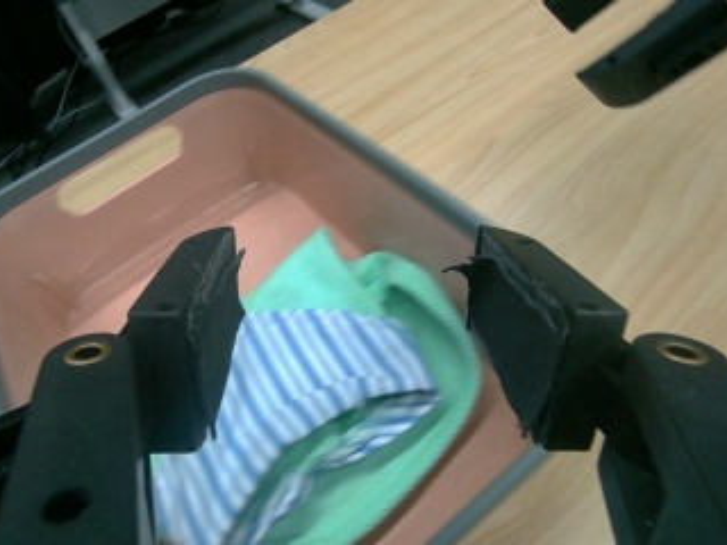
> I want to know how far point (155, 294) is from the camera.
7.7 cm
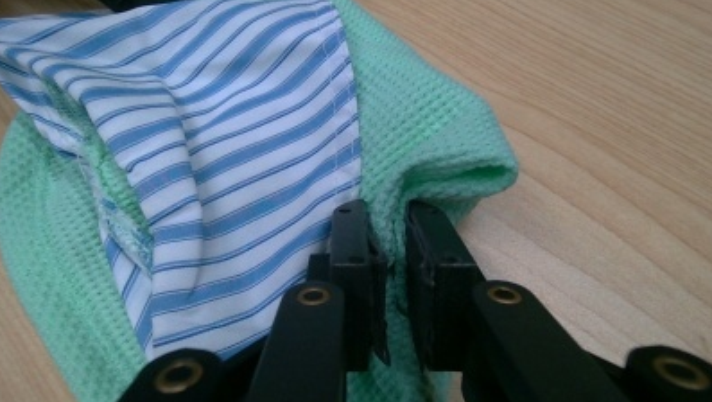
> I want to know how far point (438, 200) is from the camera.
10.0 cm
